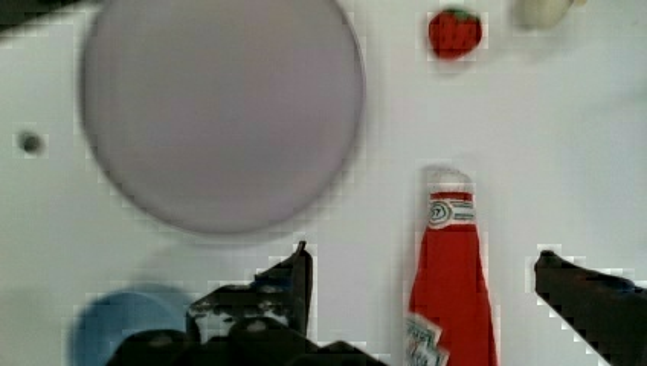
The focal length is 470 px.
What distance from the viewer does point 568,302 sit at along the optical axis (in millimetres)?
151

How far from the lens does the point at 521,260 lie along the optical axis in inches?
15.63

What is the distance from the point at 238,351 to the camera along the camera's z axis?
98 millimetres

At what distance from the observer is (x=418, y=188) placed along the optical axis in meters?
0.385
